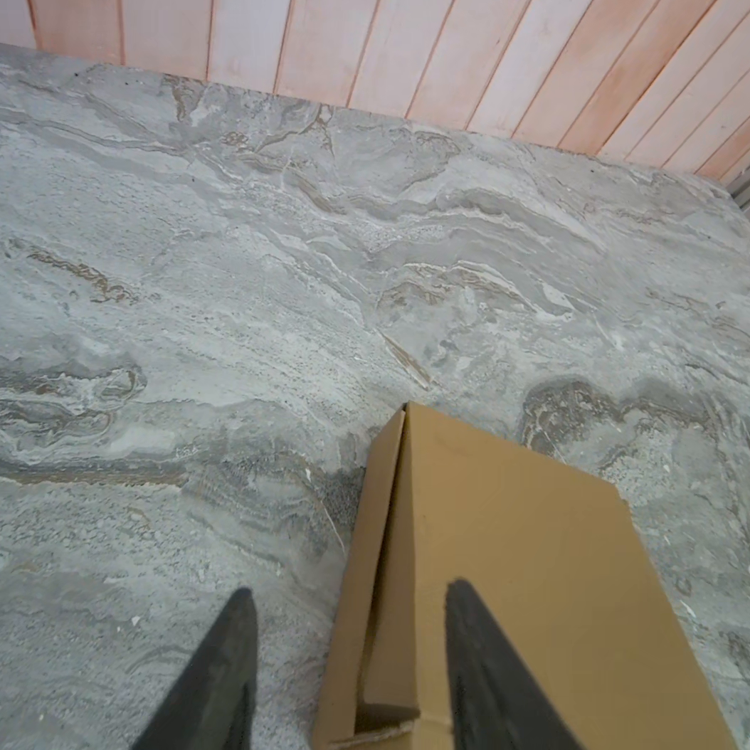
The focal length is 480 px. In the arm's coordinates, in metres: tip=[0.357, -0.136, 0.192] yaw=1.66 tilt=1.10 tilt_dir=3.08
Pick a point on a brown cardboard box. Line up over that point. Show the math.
Brown cardboard box: pixel (471, 508)
Spot straight below the gripper: (237, 664)
Offset right in the image ≈ 0.096 m
Offset up in the image ≈ 0.057 m
Image right, in the arm's axes = (cos(yaw), sin(yaw)) = (cos(1.66), sin(1.66)) = (-0.089, 0.996)
Image up, in the arm's axes = (-sin(yaw), cos(yaw)) = (-0.996, -0.089)
Move = offset right · image right + offset up · image up = 0.096 · (-0.089, 0.996) + 0.057 · (-0.996, -0.089) = (-0.065, 0.091) m
Target = tip + move = (0.357, -0.136) + (-0.065, 0.091) = (0.292, -0.045) m
Length of the move = √((-0.065)² + 0.091²) = 0.112 m
Lined up to begin with (within 0.02 m)? 0.112 ≥ 0.02, so no
